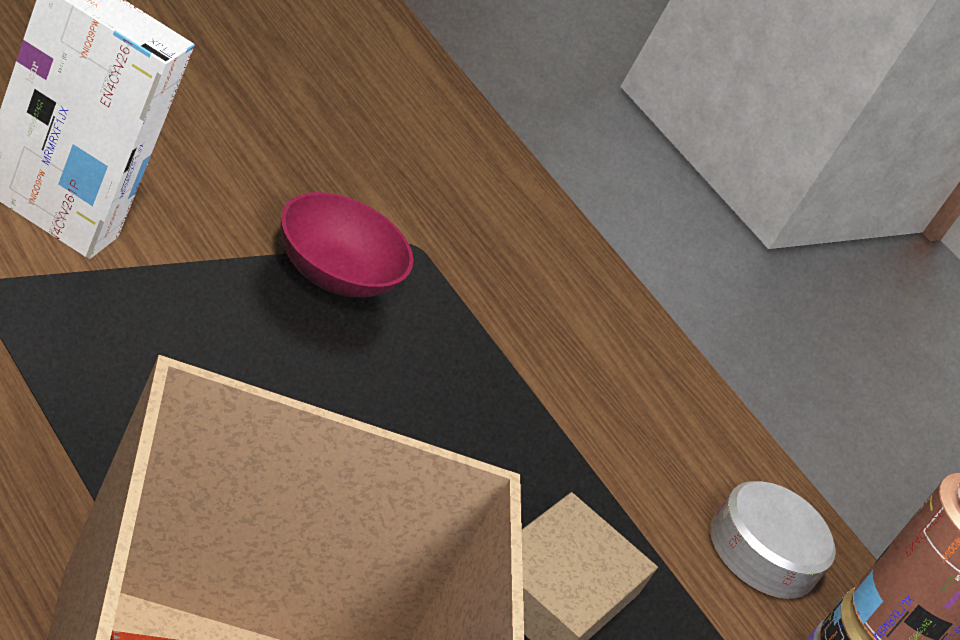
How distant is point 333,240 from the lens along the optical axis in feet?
4.383

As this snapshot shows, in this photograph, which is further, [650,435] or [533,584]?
[650,435]

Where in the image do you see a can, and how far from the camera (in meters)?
(772, 539), 1.242 meters

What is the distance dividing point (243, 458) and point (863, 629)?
44.2 centimetres

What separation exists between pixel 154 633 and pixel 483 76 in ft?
7.882

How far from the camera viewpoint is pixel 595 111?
339.1 centimetres

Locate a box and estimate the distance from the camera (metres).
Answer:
(577, 572), 1.138 metres

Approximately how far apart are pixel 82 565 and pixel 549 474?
416 millimetres

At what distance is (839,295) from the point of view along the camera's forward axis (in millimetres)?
3261

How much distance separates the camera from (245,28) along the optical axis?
1.522 metres

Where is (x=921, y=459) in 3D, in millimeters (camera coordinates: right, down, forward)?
(725, 229, 2967)

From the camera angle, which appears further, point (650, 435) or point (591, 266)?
point (591, 266)

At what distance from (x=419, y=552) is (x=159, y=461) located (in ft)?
0.493

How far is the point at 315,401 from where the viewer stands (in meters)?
1.201

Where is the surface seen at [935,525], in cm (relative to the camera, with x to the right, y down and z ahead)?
(27.8, 12.5, 110.2)

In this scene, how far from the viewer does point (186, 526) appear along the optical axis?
3.192 feet

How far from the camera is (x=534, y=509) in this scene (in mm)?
1213

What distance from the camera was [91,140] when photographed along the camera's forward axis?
1166 millimetres

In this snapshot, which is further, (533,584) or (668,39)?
(668,39)
